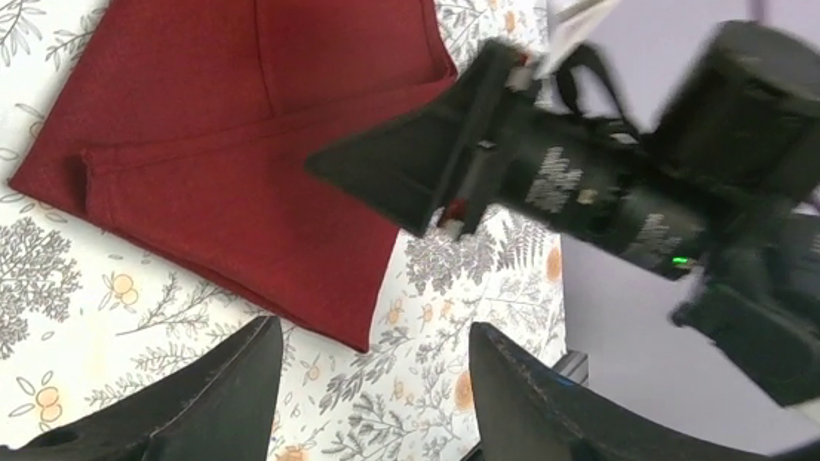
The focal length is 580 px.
Prompt: Still short of the maroon napkin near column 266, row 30 after the jaws advance 10 centimetres straight ahead? (Y/N)
Response: Y

Prompt: How big is the sideways gap from the hand to the maroon napkin, and which way? Roughly is fine. Don't use digits.
Response: left: seven centimetres

